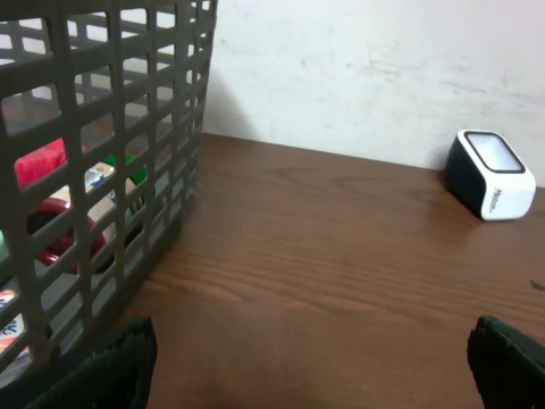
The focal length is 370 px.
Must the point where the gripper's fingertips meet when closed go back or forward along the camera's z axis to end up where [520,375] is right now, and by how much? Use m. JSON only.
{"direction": "back", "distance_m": 0.026}

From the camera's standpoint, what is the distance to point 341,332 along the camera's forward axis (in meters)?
0.301

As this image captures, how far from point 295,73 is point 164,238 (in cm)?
33.5

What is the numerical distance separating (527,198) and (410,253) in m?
0.210

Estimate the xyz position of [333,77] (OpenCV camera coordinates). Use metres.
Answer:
(0.093, -0.192, 0.552)

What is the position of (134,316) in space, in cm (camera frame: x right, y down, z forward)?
(-10.6, 8.7, 29.7)

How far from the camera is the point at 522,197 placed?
46.1cm

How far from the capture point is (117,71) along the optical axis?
0.185m

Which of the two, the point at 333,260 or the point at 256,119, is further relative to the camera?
the point at 256,119

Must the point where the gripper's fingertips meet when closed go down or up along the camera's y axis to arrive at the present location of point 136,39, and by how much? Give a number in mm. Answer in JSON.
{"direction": "up", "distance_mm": 117}

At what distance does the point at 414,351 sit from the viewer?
29.0 cm

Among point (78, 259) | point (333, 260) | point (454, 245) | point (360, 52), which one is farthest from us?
point (360, 52)

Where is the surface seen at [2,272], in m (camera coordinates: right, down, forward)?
(-0.100, 0.025, 0.147)

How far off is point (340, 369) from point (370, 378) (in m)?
0.023

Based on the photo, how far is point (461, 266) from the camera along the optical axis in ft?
1.276

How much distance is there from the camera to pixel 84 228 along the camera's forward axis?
0.650 ft

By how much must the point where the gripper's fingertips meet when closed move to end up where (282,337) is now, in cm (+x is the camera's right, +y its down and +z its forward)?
(-0.1, 7.2, 19.7)

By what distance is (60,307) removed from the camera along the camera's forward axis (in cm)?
19.7

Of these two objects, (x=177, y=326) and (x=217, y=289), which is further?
(x=217, y=289)

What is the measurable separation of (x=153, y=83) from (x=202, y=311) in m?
0.178

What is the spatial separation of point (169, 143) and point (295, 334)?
180 mm

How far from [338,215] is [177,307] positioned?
8.87 inches

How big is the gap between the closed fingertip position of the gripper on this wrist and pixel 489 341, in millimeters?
44

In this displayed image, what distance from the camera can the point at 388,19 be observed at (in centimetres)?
49.9

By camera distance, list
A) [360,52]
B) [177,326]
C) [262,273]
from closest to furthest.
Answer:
1. [177,326]
2. [262,273]
3. [360,52]

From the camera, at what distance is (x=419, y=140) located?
0.583 m
